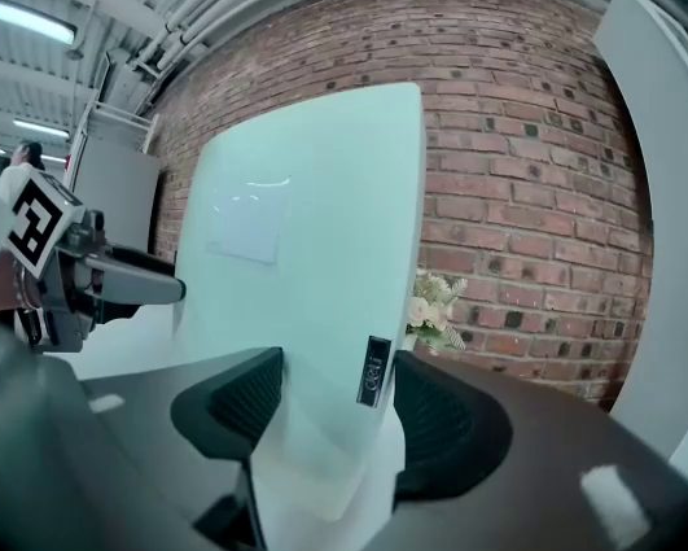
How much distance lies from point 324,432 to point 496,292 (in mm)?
455

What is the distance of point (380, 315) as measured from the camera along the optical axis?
8.6cm

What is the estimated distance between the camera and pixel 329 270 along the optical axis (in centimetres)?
9.4

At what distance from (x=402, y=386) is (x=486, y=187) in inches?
18.86

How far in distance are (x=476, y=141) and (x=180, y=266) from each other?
1.956 feet

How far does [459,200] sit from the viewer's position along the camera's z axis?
15.37 inches

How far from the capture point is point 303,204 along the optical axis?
0.315 ft

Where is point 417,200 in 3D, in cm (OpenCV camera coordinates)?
(3.3, -3.3, 8.1)

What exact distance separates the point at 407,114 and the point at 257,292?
0.13 metres

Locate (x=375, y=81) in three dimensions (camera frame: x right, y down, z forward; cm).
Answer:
(10.1, -57.5, 41.8)

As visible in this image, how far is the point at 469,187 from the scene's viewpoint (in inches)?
14.87

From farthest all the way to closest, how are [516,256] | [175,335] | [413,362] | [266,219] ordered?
[516,256], [175,335], [266,219], [413,362]

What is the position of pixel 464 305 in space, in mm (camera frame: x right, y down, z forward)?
(272, 71, 407)

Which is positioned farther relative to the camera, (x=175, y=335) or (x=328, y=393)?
(x=175, y=335)

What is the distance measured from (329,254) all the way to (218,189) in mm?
103

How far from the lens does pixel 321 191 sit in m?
0.09

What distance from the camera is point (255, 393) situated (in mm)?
71

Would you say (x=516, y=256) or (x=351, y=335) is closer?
(x=351, y=335)

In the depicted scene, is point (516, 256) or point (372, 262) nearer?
point (372, 262)

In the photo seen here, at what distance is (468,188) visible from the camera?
37.9 centimetres

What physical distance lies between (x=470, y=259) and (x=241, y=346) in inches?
17.86

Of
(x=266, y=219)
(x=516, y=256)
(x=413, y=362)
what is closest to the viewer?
(x=413, y=362)

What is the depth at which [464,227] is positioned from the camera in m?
0.39
